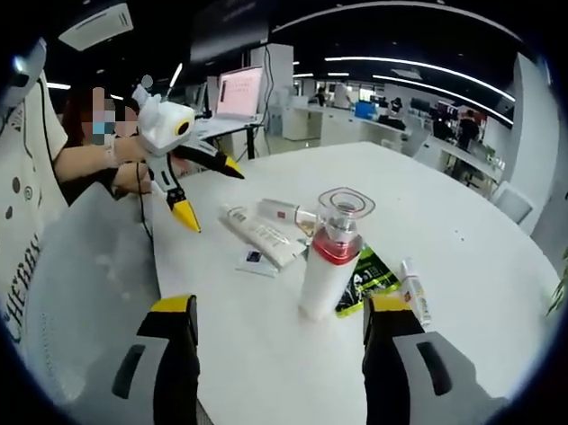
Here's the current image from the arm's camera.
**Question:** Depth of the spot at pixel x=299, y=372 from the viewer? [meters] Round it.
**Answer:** roughly 0.16 m

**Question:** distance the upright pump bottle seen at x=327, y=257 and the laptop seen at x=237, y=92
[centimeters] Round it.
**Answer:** roughly 82 cm

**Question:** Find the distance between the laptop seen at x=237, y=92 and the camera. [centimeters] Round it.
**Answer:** roughly 70 cm

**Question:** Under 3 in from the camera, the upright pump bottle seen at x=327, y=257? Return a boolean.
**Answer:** false

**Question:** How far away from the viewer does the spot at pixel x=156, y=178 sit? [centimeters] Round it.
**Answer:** roughly 22 cm

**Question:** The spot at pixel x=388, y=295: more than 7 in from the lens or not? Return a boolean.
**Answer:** true

